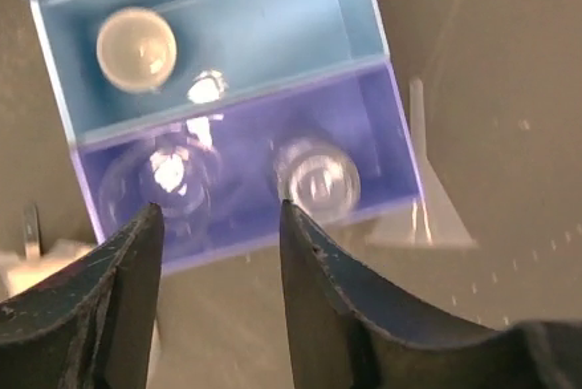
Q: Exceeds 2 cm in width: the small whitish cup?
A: yes
